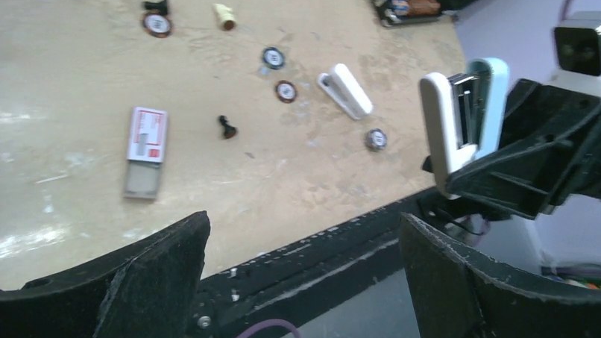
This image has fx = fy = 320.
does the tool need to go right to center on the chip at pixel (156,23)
No
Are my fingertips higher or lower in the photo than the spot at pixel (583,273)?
In the photo, the fingertips appear higher than the spot at pixel (583,273).
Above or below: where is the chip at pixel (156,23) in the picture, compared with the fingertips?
The chip at pixel (156,23) appears above the fingertips in the picture.
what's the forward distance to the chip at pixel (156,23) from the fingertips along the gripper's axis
Estimated 35.8 centimeters.
